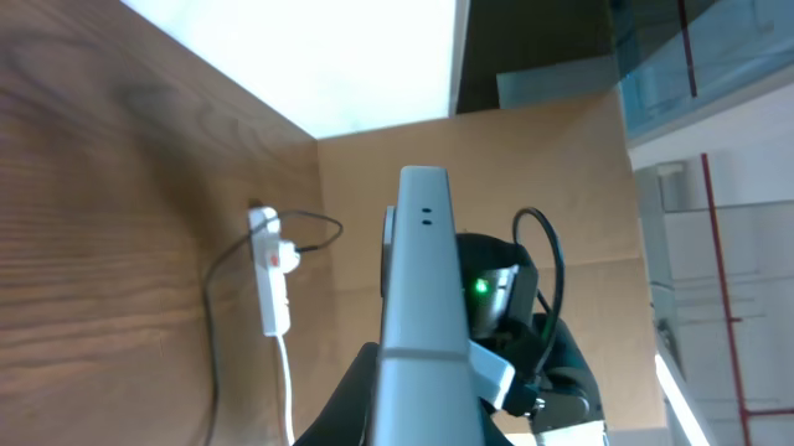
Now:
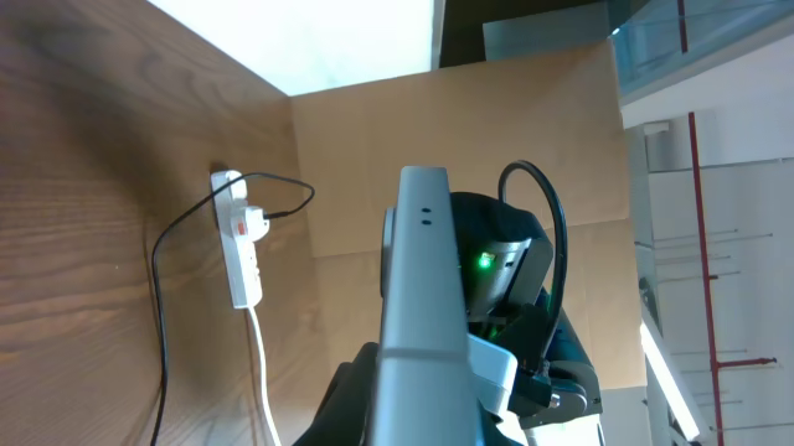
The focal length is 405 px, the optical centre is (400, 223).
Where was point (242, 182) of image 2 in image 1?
[277, 218]
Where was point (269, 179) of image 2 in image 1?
[303, 216]
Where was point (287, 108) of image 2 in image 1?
[313, 150]
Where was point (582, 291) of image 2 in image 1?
[596, 329]
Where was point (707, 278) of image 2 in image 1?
[730, 320]
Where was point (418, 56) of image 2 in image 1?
[436, 103]
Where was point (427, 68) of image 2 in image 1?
[445, 114]
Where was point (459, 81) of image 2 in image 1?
[475, 126]
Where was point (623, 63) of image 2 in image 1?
[634, 107]
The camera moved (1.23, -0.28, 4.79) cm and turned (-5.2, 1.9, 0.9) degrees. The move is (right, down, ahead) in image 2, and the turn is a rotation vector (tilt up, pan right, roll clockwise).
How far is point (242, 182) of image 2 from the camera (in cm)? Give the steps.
In image 1: (277, 218)
Lens distortion: small
Without the rotation = (277, 218) rotated by (5.2, -1.9, -0.9) degrees = (261, 183)
Parallax in x = 261 - 242 = 19 px
Pixels from centre = 261 - 400 = -139 px
Depth = (focal length * move right - pixels from centre * move ahead) / parallax = (405 * 1.23 - (-139) * 4.79) / 19 = (498.15 - (-665.81)) / 19 = 1163.96 / 19 = 61.3 cm
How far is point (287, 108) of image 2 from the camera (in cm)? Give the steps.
In image 1: (313, 150)
Lens distortion: small
Without the rotation = (313, 150) rotated by (5.2, -1.9, -0.9) degrees = (295, 112)
Parallax in x = 295 - 287 = 8 px, too small to triangulate
Depth by eye ~ 97.5 cm
